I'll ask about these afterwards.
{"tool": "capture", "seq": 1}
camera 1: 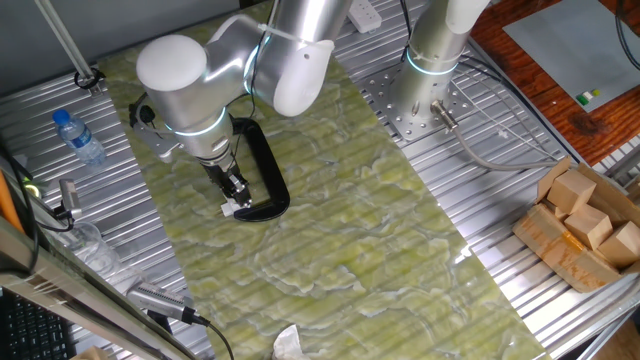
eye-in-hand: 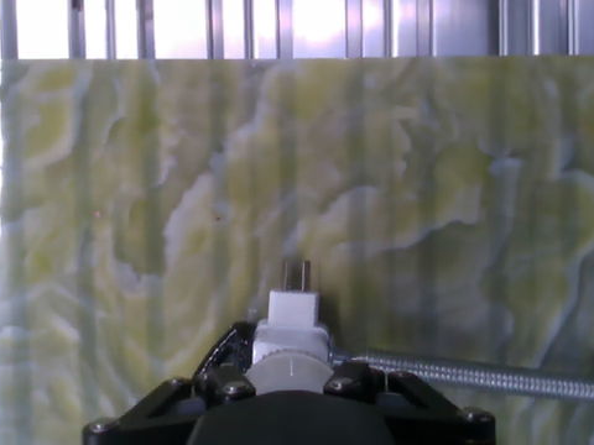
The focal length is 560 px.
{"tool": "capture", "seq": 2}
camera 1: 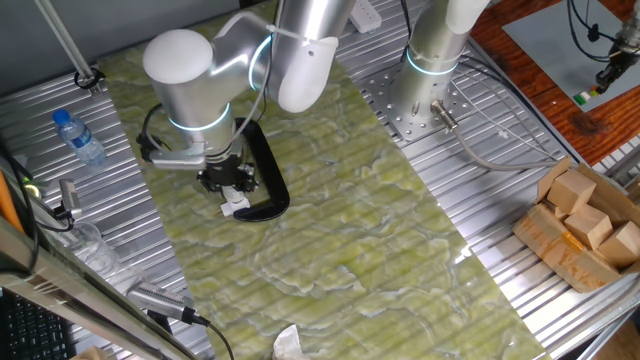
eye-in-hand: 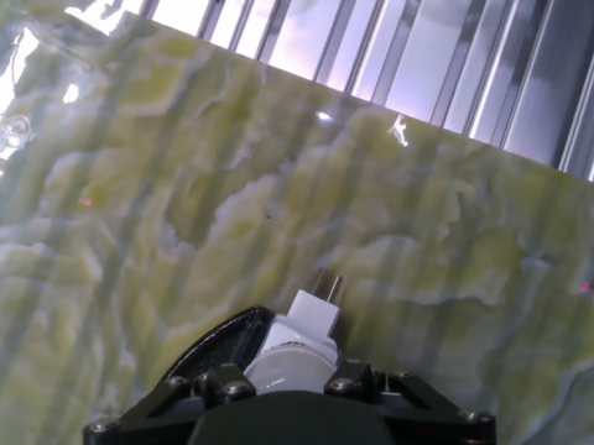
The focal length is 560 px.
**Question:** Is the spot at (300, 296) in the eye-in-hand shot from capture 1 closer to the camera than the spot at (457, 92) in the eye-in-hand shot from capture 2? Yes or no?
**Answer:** yes

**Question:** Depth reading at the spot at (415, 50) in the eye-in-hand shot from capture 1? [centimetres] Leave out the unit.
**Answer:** 32.1

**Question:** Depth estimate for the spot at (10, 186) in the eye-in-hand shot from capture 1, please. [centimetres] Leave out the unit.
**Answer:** 32.9

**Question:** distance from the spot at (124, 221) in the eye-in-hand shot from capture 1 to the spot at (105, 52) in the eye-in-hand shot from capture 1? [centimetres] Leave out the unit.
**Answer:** 9.9

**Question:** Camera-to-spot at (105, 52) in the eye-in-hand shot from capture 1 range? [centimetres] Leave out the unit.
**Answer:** 32.5

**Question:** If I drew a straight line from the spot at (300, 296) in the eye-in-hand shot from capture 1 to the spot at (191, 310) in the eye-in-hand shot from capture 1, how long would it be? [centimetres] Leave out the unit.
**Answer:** 6.8

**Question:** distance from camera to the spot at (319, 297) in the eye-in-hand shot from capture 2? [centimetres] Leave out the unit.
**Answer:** 34.5

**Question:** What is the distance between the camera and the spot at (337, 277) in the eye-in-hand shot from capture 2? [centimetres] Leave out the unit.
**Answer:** 34.5

